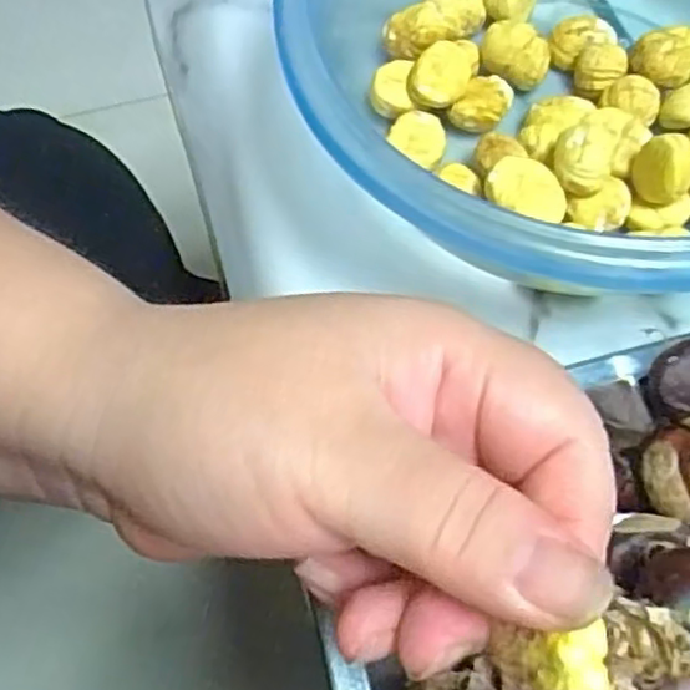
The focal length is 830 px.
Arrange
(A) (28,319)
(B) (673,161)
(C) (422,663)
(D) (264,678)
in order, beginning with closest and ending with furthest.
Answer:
1. (C) (422,663)
2. (A) (28,319)
3. (B) (673,161)
4. (D) (264,678)

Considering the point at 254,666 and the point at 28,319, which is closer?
the point at 28,319

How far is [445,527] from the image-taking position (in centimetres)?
15.8

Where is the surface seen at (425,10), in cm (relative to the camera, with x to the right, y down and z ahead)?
(3.3, -13.9, 32.8)

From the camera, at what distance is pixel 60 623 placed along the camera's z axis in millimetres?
716

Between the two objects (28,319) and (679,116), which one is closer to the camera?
(28,319)

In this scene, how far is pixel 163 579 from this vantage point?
2.375 feet

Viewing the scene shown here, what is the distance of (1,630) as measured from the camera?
2.322 ft

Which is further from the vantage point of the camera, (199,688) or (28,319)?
(199,688)

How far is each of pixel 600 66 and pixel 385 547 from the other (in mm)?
237

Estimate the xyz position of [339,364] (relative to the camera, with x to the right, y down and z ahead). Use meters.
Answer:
(-0.001, 0.003, 0.174)

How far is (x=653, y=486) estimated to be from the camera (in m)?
0.254

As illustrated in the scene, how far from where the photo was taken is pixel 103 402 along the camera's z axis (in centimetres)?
17.9

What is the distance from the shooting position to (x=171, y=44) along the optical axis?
1.260 feet

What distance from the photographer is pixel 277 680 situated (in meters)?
0.705

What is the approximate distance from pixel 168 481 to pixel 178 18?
10.97 inches

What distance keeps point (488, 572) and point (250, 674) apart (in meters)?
0.601

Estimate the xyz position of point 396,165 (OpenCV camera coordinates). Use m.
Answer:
(0.015, -0.053, 0.237)

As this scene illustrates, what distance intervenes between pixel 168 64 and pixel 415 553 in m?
0.299

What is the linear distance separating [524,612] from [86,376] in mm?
101

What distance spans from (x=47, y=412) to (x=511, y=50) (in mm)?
236

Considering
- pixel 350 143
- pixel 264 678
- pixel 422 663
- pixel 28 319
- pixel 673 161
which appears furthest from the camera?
pixel 264 678

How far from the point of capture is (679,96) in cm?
31.2
